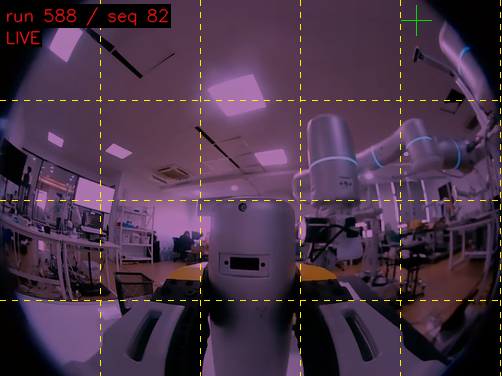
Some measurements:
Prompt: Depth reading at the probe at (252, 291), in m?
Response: 0.07 m

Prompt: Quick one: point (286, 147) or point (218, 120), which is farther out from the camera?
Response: Point (286, 147)

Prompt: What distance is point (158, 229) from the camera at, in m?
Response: 4.65 m

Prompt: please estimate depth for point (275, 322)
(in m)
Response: 0.07 m

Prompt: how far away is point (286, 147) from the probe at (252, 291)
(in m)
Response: 3.25 m

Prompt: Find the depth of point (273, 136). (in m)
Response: 2.75 m

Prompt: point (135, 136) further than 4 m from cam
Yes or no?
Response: No

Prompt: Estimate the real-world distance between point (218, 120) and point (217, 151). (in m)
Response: 0.93 m

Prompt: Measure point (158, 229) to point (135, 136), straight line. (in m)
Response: 3.28 m

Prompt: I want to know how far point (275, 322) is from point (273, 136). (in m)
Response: 2.91 m

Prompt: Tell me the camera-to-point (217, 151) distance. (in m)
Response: 3.21 m

